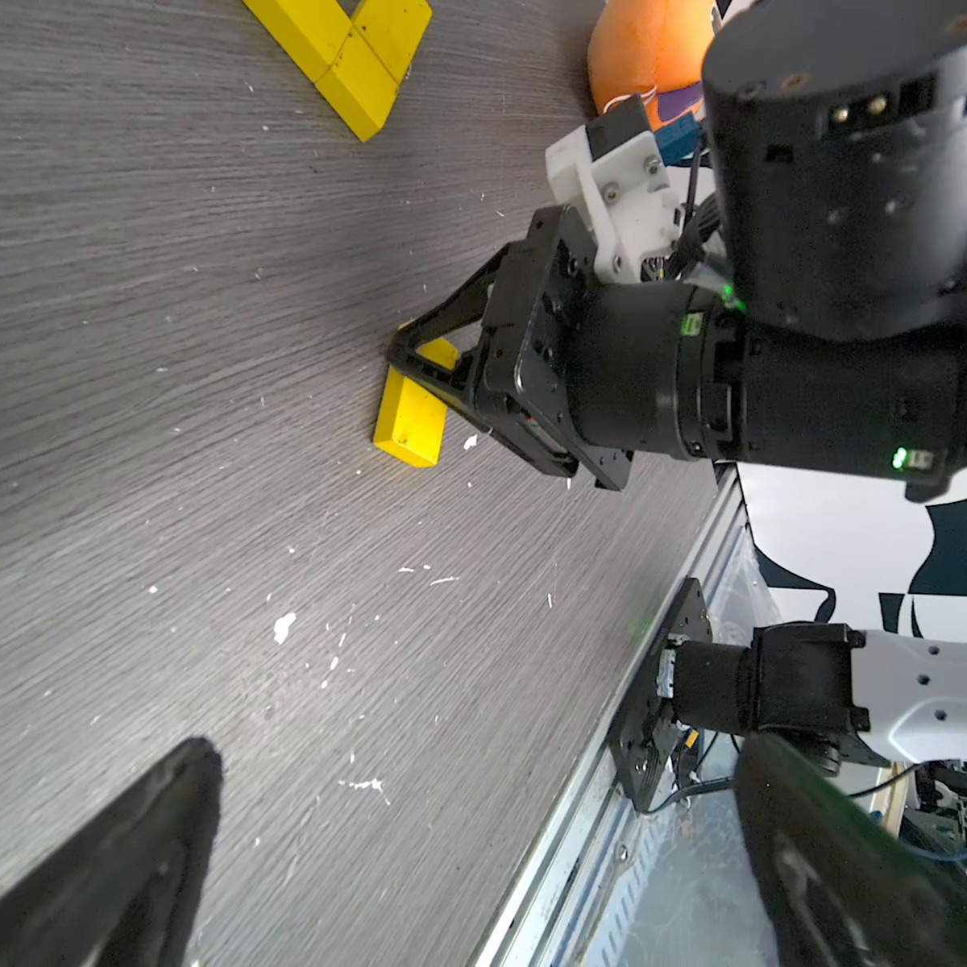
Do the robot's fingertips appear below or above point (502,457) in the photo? The robot's fingertips appear below point (502,457) in the photo.
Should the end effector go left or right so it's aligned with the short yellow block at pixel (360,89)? Left!
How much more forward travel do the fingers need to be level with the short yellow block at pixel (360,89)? That'd be 230 mm.
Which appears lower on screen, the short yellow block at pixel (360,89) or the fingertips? The fingertips are lower in the photo.
